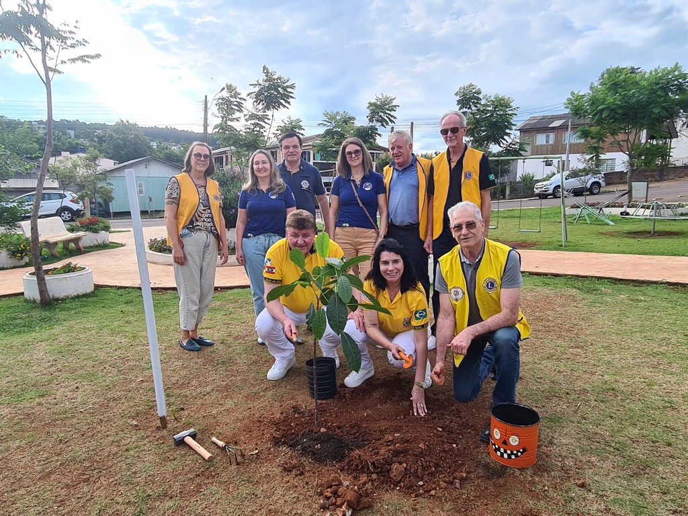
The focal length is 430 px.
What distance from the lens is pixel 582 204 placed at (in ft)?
43.5

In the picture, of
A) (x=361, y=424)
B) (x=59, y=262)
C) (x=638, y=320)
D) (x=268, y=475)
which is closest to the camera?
(x=268, y=475)

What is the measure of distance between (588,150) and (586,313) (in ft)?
40.7

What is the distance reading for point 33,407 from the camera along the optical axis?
8.96 ft

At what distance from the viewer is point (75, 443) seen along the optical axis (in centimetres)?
234

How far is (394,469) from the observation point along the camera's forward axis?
1.99 meters

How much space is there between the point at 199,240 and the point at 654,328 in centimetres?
411

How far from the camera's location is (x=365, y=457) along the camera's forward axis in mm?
2066

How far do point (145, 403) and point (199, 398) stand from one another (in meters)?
0.34

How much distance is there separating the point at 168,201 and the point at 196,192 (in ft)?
0.76

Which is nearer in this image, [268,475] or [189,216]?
[268,475]

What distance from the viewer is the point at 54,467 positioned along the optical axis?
214 centimetres

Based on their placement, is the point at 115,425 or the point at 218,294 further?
the point at 218,294

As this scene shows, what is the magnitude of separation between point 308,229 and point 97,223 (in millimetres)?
9408

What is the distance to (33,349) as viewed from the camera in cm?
373

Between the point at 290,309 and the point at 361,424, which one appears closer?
the point at 361,424

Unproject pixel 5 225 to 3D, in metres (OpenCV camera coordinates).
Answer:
(-6.35, -0.61, 8.01)

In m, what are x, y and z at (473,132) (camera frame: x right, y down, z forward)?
(6.08, -5.92, 20.06)

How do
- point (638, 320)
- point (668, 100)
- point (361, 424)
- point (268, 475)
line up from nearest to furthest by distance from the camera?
point (268, 475), point (361, 424), point (638, 320), point (668, 100)

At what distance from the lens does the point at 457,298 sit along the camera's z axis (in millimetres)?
2473

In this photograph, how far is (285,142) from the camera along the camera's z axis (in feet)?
12.5

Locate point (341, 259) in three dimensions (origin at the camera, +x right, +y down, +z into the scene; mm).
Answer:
(-15, 7, 2812)

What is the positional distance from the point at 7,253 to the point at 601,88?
52.8ft
